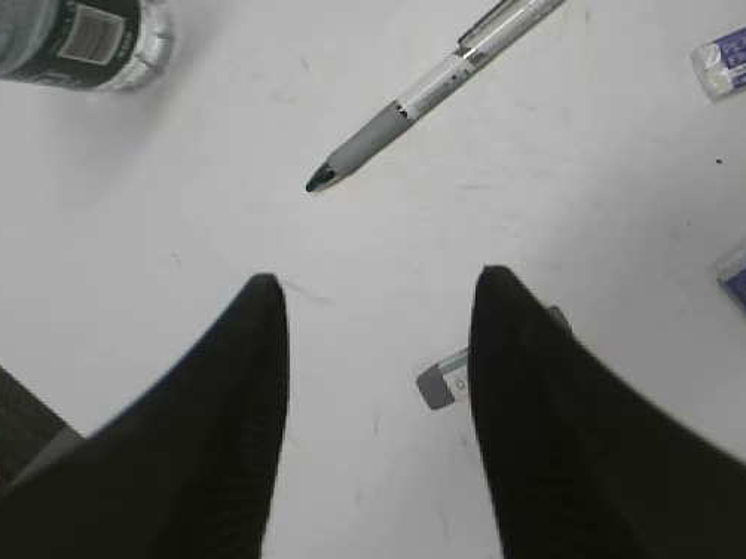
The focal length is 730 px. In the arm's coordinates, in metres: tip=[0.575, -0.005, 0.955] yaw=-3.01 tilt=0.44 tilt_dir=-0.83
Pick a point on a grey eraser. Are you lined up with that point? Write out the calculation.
Grey eraser: pixel (437, 381)
Going straight down, the gripper lands at: (485, 207)
Gap right in the picture ~ -0.017 m
Gap up in the picture ~ -0.069 m
Picture right, in the arm's axes = (cos(yaw), sin(yaw)) = (cos(-3.01), sin(-3.01)) = (-0.991, -0.131)
Picture up, in the arm's axes = (-sin(yaw), cos(yaw)) = (0.131, -0.991)
Move = gap right * picture right + gap up * picture up = -0.017 * (-0.991, -0.131) + (-0.069) * (0.131, -0.991) = (0.008, 0.071) m
Goal = tip + move = (0.575, -0.005) + (0.008, 0.071) = (0.583, 0.066) m
Distance to move = sqrt(0.008**2 + 0.071**2) = 0.071 m
Lined up (within 0.02 m)? 0.071 >= 0.02, so no
